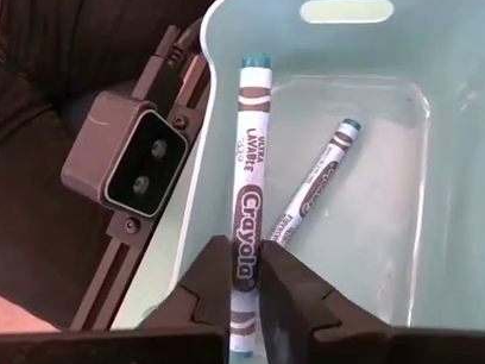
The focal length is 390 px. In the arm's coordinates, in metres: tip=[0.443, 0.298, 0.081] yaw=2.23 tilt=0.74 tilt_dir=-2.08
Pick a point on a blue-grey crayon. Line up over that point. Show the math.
Blue-grey crayon: pixel (246, 202)
Where the gripper would land: (286, 279)
Error right in the picture: about 0.002 m
Error up in the picture: about 0.014 m
Picture right, in the arm's axes = (cos(yaw), sin(yaw)) = (cos(2.23), sin(2.23)) = (-0.612, 0.790)
Picture up, in the arm's axes = (-sin(yaw), cos(yaw)) = (-0.790, -0.612)
Move = error right * picture right + error up * picture up = 0.002 * (-0.612, 0.790) + 0.014 * (-0.790, -0.612) = (-0.012, -0.007) m
Goal = tip + move = (0.443, 0.298) + (-0.012, -0.007) = (0.431, 0.291) m
Distance to move = sqrt((-0.012)^2 + (-0.007)^2) = 0.014 m
Lined up before moving (within 0.02 m)? 0.014 < 0.02, so yes
